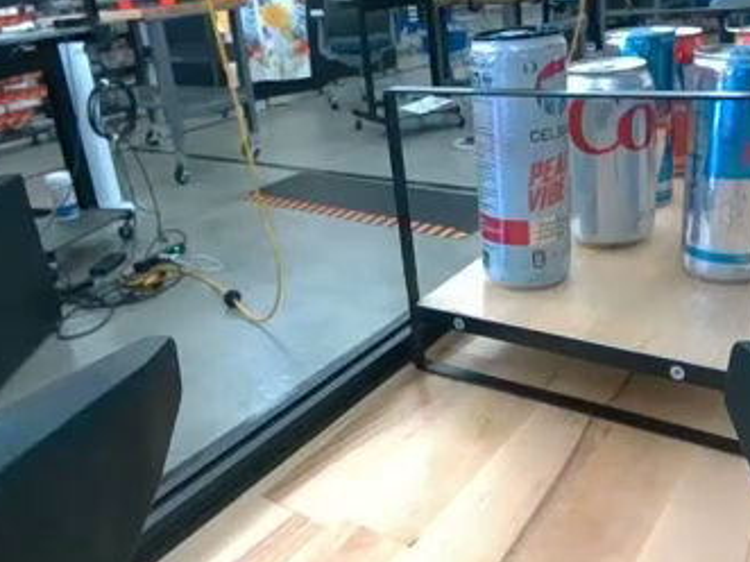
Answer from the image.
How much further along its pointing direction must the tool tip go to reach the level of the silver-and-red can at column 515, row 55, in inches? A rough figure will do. Approx. 14 inches.
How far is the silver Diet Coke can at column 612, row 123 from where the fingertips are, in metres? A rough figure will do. Approx. 0.41 metres.
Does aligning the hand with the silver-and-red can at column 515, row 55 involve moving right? Yes.
